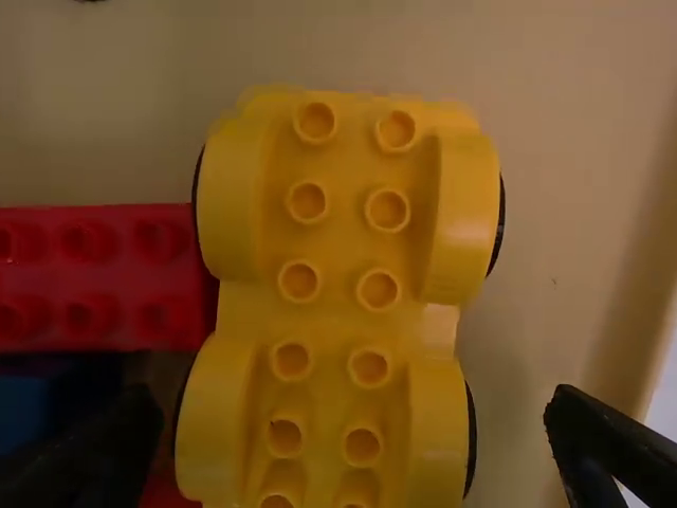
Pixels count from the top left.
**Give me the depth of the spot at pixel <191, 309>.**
8.7 cm, roughly.

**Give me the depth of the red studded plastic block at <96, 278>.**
8.6 cm, roughly.

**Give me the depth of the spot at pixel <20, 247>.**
8.5 cm, roughly.

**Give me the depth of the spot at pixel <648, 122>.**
9.9 cm, roughly.

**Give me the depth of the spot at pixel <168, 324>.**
8.7 cm, roughly.

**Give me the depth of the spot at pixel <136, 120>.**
10.6 cm, roughly.

